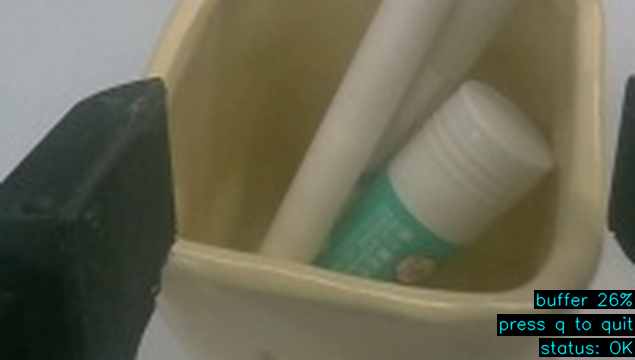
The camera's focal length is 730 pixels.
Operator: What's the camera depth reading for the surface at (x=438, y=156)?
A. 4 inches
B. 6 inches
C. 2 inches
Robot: B
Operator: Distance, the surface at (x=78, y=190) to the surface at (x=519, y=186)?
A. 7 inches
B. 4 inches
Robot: B
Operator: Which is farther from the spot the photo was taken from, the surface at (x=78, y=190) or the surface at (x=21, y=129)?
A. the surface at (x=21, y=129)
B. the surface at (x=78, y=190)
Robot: A
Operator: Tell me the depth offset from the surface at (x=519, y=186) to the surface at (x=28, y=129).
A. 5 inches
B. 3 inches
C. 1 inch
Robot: A
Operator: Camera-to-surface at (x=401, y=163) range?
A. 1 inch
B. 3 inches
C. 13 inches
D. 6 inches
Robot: D
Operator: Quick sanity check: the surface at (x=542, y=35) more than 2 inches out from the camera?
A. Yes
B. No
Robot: A
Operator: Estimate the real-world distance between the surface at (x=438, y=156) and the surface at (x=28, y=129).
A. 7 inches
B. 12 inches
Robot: A
